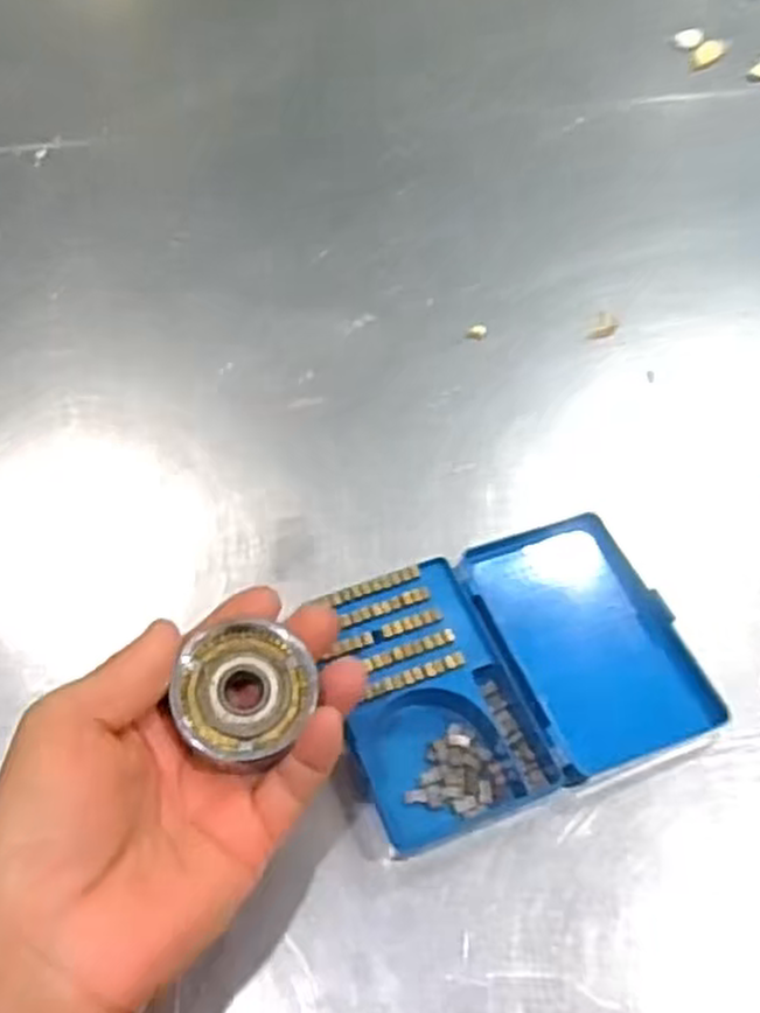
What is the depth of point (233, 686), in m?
0.30
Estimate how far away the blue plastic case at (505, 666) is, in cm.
36.5
